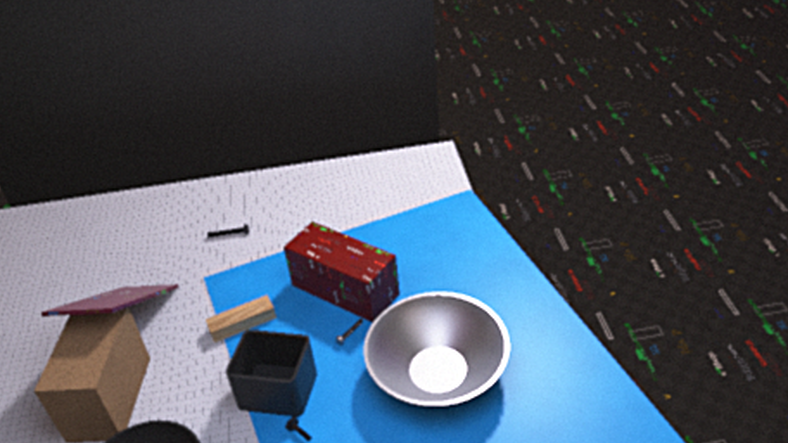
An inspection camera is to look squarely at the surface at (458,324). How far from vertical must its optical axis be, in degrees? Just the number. 40
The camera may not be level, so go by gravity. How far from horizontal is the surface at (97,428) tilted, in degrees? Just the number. 90
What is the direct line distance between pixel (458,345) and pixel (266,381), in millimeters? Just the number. 207
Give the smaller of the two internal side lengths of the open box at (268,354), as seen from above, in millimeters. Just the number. 55
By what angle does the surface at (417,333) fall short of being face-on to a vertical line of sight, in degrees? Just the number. 38
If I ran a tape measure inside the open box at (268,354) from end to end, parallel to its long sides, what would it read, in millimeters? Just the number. 66
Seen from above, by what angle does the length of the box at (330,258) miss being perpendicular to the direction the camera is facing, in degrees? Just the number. 35
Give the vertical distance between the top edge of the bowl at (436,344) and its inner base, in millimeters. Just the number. 39
